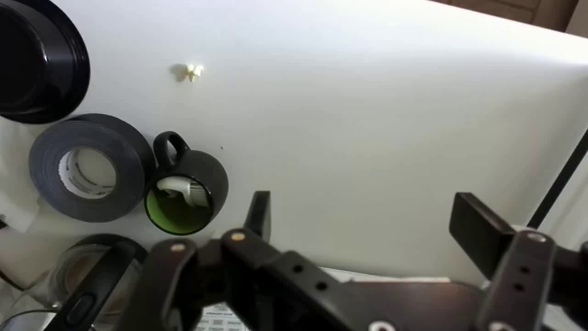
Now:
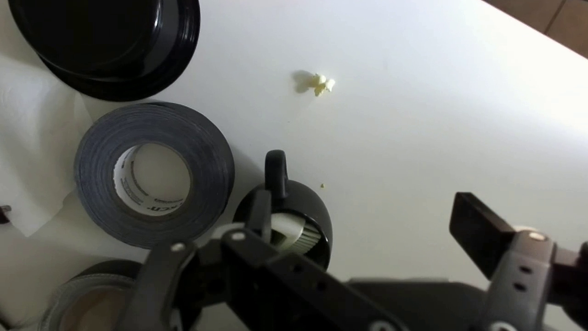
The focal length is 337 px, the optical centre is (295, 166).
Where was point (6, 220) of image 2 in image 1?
[5, 225]
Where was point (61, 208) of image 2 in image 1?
[41, 208]
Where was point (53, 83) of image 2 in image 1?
[2, 121]
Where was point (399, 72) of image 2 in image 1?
[250, 45]
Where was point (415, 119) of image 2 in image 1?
[275, 79]
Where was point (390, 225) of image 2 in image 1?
[285, 165]
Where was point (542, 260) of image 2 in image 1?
on the gripper
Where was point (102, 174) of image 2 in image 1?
[52, 177]
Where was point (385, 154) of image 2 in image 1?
[262, 112]
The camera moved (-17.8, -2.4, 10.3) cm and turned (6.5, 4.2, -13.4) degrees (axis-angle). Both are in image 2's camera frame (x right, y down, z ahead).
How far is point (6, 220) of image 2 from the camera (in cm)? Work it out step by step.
In image 1: (5, 225)
Lens distortion: small
Corrected for the turn = (5, 225) rotated by (-6.5, -4.2, 13.4) degrees = (-57, 192)
Shift in x = -57 - 6 = -63 px
Pixels from centre = -57 - 295 = -352 px
Depth = (focal length * move right - pixels from centre * move ahead) / shift = (337 * (-17.8) - (-352) * 10.3) / (-63) = (-5998.6 - (-3625.6)) / (-63) = -2373 / (-63) = 37.7 cm
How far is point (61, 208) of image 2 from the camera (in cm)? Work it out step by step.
In image 1: (41, 208)
Lens distortion: small
Corrected for the turn = (41, 208) rotated by (-6.5, -4.2, 13.4) degrees = (-11, 183)
Shift in x = -11 - 61 = -72 px
Pixels from centre = -11 - 295 = -306 px
Depth = (focal length * move right - pixels from centre * move ahead) / shift = (337 * (-17.8) - (-306) * 10.3) / (-72) = (-5998.6 - (-3151.8)) / (-72) = -2846.8 / (-72) = 39.5 cm
